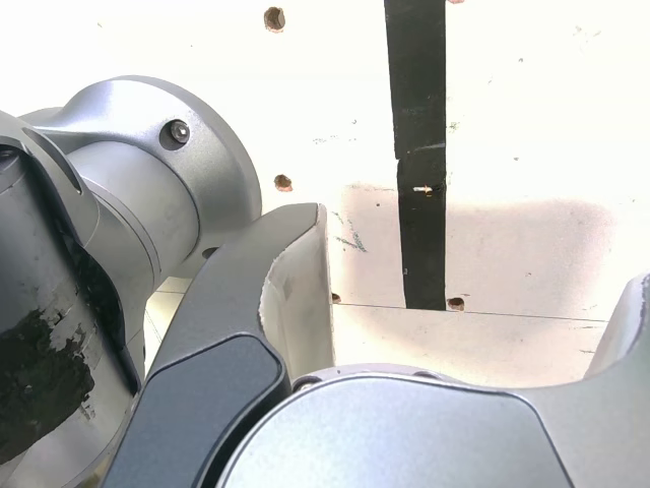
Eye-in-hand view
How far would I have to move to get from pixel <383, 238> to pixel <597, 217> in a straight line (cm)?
About 8.7 cm, straight-line.
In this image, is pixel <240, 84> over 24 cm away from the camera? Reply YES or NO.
NO.
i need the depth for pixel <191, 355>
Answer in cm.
Roughly 7.2 cm.
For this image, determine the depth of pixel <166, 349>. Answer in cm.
7.4 cm from the camera.
